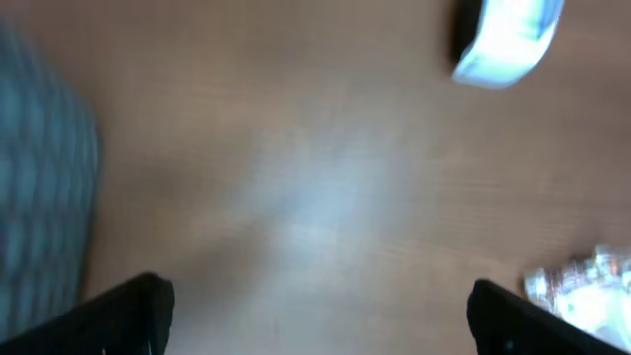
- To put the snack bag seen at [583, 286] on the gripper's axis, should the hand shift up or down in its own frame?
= down
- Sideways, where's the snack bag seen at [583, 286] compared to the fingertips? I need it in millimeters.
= right 316
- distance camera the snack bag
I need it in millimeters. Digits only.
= 377
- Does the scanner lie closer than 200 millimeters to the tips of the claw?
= No.
